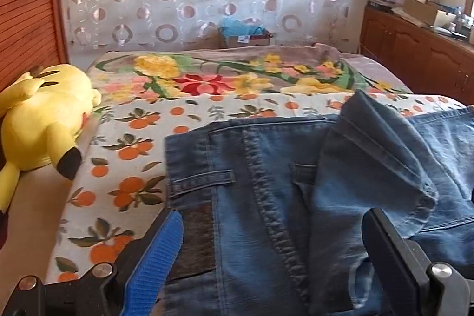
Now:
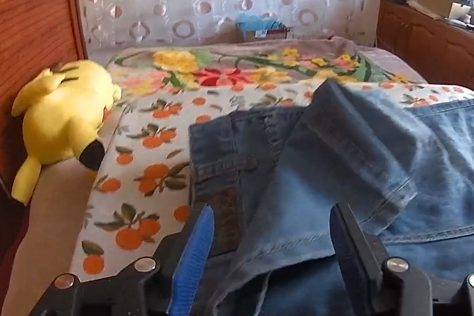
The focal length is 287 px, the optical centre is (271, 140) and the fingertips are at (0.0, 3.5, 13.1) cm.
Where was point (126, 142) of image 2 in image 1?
[102, 153]
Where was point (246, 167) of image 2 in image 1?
[223, 183]
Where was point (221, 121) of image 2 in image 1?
[198, 134]
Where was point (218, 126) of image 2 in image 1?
[194, 138]
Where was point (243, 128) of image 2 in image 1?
[220, 141]
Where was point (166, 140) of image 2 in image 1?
[142, 151]
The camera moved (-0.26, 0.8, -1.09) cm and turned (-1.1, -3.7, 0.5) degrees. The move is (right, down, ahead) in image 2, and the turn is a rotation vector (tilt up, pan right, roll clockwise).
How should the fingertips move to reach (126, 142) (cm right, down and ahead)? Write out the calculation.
Same point in image 1: (102, 153)
Lens distortion: too large to triangulate
Depth ~ 31.2 cm
Right of the camera ~ -17.3 cm
Down from the camera ~ 0.3 cm
Offset = (right, down, depth) - fingertips = (-17.3, 0.3, 31.2) - (0.0, 3.5, 13.1) = (-17.3, -3.2, 18.1) cm
Would the fingertips close on that exact spot? no
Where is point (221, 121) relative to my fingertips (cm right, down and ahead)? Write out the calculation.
Same point in image 1: (198, 134)
Lens distortion: small
Corrected for the turn = (198, 134) rotated by (1.1, 3.7, -0.5) degrees = (217, 129)
Disparity in y = 129 - 121 = 8 px, too small to triangulate
Depth ~ 27.3 cm
Right of the camera = (x - centre x) * depth / focal length = (221 - 271) * 27.3 / 287 = -4.8 cm
Down from the camera = (y - centre y) * depth / focal length = (121 - 140) * 27.3 / 287 = -1.8 cm
Offset = (right, down, depth) - fingertips = (-4.8, -1.8, 27.3) - (0.0, 3.5, 13.1) = (-4.8, -5.3, 14.2) cm
Would the fingertips close on that exact spot? no
